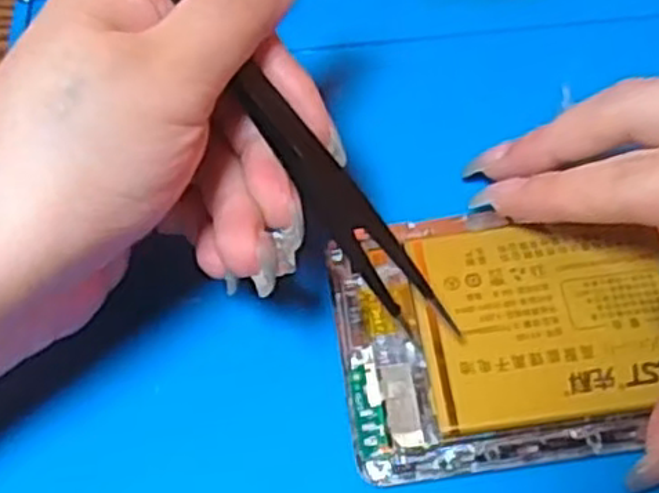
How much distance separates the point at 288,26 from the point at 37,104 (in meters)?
0.13

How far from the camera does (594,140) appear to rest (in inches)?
8.89

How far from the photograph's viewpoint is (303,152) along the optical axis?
0.22 m

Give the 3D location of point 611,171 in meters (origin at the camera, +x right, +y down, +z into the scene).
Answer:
(0.068, -0.018, 0.209)

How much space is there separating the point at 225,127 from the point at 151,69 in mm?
41

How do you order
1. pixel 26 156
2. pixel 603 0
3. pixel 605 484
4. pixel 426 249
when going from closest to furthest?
pixel 26 156 → pixel 605 484 → pixel 426 249 → pixel 603 0

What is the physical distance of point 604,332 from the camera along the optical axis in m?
0.23

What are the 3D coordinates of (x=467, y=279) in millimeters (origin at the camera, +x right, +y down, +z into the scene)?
(37, 9, 235)

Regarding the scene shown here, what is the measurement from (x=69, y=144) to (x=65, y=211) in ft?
0.05

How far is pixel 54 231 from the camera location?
0.18m

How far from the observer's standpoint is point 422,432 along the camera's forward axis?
0.22m

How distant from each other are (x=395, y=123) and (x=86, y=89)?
119 millimetres

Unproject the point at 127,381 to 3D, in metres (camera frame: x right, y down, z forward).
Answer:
(-0.054, 0.036, 0.237)

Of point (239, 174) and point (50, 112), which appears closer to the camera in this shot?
point (50, 112)

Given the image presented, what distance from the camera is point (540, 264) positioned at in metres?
0.24

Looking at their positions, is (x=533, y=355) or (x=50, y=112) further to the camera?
(x=533, y=355)

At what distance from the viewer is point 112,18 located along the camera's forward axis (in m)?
0.20

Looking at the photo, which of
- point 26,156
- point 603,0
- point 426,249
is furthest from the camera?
point 603,0

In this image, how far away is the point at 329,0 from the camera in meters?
0.30

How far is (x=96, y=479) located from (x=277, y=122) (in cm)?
10.2

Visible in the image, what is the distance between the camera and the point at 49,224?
179mm

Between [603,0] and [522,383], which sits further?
[603,0]

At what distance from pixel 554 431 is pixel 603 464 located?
0.01m
